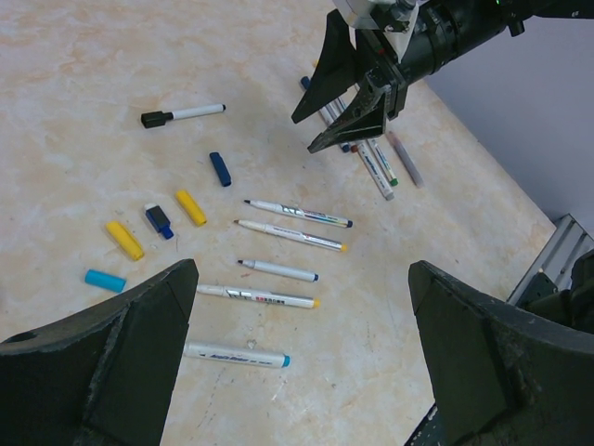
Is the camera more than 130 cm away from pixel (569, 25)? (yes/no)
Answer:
no
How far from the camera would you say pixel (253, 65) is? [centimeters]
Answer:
Around 53.0 cm.
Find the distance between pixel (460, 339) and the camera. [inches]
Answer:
3.9 in, roughly.
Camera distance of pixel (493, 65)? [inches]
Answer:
26.4 in or so.
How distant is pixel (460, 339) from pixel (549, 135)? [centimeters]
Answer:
Close to 71.8 cm.
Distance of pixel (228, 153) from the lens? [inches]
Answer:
Pixel (228, 153) sits about 17.1 in away.
